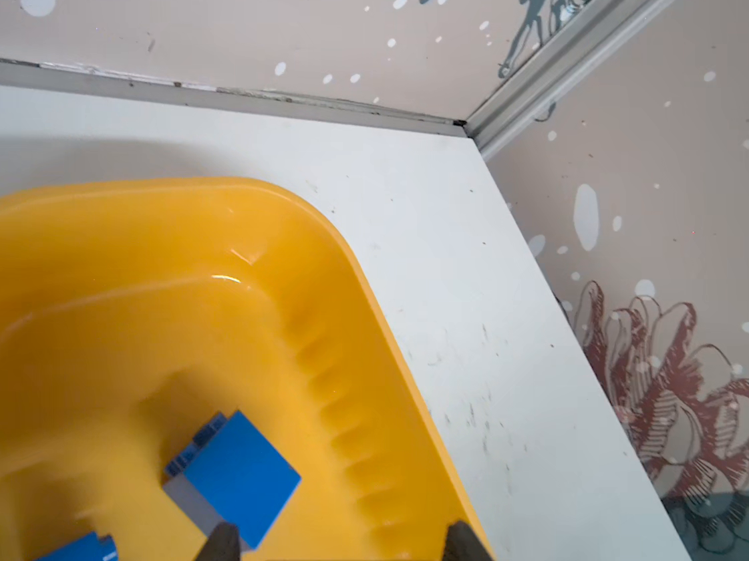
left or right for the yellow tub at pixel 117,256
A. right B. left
B. left
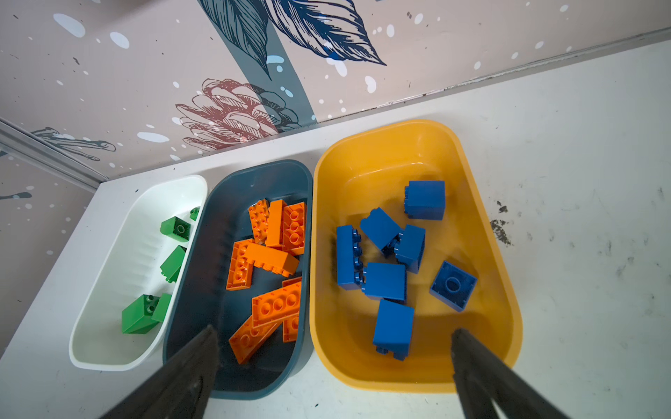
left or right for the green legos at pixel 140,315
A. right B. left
B. left
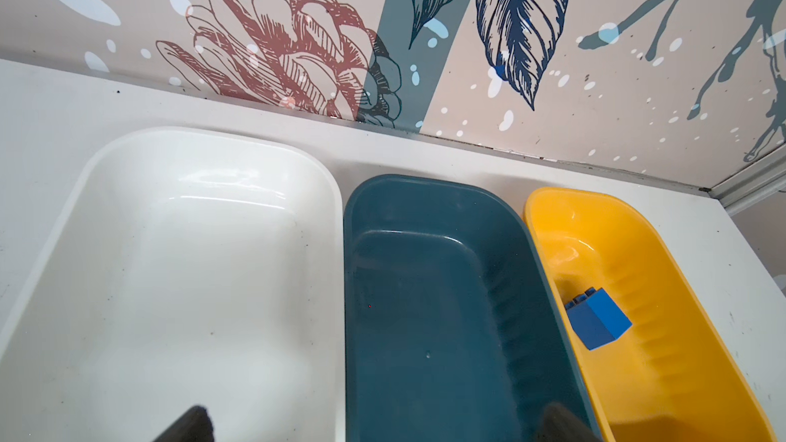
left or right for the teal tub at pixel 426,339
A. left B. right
B. right
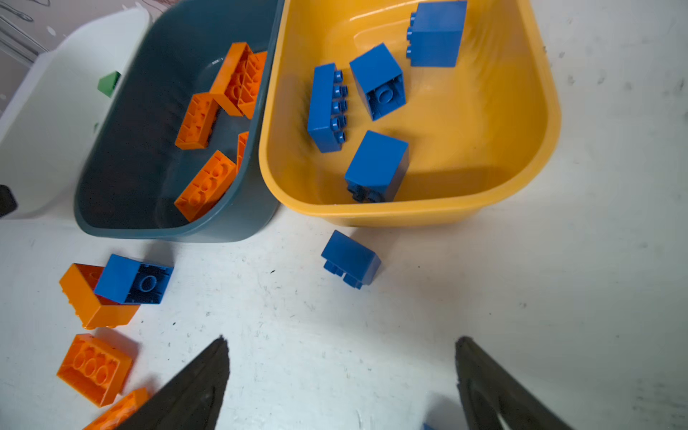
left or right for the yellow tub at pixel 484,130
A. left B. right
B. right
